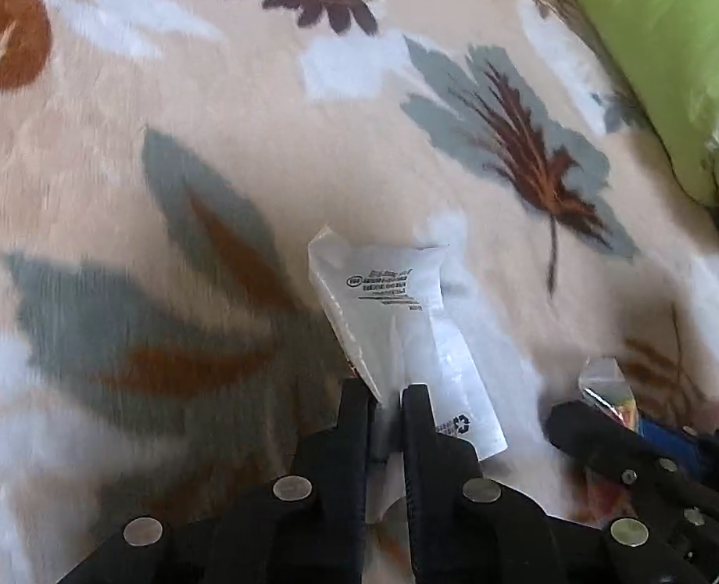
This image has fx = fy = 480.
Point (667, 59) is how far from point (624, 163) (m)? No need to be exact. Approx. 0.07m
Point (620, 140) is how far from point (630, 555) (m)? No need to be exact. Approx. 0.28m
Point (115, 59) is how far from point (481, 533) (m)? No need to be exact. Approx. 0.18m
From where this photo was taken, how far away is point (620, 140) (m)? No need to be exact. Approx. 0.27m
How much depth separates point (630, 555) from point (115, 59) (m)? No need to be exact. Approx. 0.08m
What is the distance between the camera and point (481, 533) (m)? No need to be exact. Approx. 0.07m
